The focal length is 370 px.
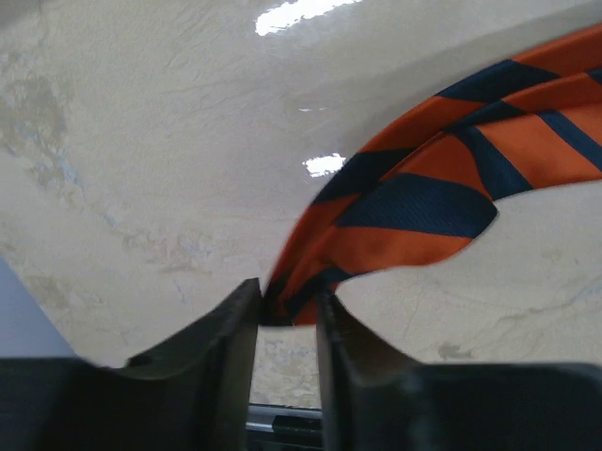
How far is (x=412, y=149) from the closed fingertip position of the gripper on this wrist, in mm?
89

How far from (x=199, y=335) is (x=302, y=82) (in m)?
0.145

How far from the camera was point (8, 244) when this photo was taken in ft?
1.120

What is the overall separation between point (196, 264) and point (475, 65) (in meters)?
0.222

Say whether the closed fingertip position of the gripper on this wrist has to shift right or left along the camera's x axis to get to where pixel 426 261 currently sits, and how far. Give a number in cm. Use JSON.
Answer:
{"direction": "right", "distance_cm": 7.4}

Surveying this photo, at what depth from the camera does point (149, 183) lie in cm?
25.3

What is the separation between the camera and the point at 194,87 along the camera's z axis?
0.681ft

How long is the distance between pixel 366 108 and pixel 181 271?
0.623 ft

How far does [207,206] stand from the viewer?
247mm

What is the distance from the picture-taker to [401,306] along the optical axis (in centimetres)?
24.2

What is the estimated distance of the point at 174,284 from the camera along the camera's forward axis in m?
0.298

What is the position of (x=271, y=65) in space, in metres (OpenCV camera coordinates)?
(-0.018, -0.084, 0.189)

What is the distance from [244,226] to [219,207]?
0.068ft

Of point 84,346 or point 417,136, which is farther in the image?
point 84,346

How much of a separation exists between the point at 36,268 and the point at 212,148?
252 mm

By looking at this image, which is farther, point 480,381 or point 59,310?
point 59,310

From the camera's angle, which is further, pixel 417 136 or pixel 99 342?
pixel 99 342

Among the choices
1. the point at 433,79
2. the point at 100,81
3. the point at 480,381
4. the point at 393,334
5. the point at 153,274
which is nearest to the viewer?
the point at 480,381

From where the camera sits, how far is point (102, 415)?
0.038 m

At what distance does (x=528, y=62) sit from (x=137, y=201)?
24.8cm

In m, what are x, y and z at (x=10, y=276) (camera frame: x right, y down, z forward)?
(-0.302, 0.049, 0.370)

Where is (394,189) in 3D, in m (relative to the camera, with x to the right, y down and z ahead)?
(0.042, -0.019, 0.178)

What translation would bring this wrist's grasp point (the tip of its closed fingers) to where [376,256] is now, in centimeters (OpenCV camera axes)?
(4.4, -1.0, 4.1)

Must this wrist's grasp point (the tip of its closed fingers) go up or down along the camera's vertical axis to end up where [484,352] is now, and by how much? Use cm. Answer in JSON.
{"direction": "down", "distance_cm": 5.8}

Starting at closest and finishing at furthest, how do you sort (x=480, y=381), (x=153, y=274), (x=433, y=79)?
(x=480, y=381) < (x=433, y=79) < (x=153, y=274)

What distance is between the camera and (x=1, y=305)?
369mm

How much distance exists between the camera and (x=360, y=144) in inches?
7.70
